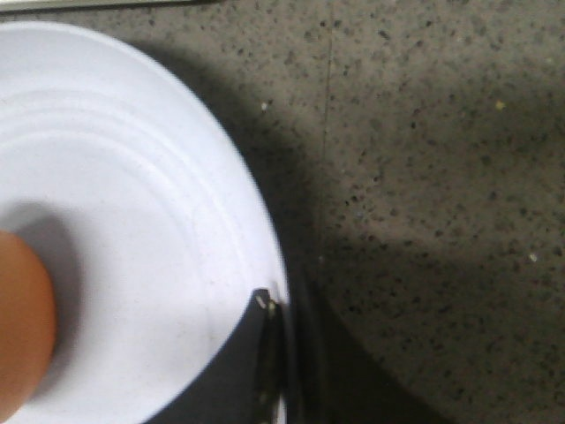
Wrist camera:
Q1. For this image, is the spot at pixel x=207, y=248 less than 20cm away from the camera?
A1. yes

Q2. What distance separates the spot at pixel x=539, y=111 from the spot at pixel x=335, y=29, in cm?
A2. 7.2cm

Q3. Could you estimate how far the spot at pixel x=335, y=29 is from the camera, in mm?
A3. 156mm

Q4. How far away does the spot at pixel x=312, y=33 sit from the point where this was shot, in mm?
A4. 158mm

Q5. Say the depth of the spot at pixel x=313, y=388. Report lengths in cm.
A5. 7.0cm

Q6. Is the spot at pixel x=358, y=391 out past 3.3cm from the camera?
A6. yes

